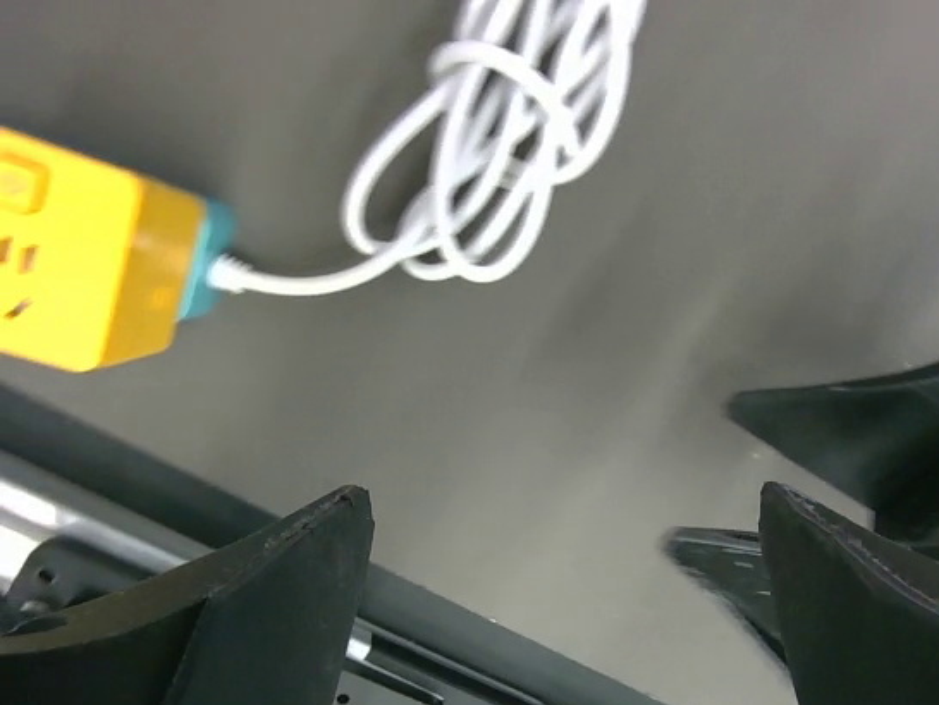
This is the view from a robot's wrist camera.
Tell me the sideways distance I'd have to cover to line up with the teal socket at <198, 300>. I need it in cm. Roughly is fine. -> About 15 cm left.
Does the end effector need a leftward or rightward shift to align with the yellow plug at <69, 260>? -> My answer: left.
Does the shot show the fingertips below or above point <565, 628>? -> In the shot, the fingertips are above point <565, 628>.
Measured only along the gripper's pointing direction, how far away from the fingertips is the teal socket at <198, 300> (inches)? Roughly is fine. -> Still 5 in.
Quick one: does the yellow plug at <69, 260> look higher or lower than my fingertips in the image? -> In the image, the yellow plug at <69, 260> appears higher than the fingertips.
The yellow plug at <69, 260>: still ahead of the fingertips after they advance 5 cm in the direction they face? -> yes
